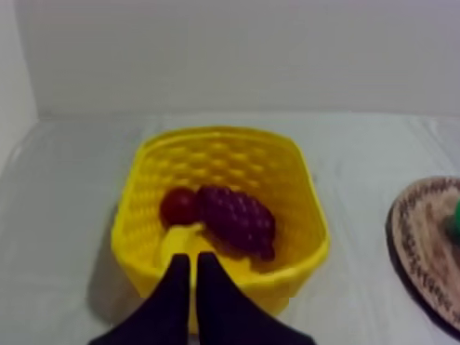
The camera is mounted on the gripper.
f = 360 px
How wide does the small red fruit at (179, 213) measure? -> 41 mm
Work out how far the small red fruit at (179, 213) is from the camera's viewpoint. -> 418 mm
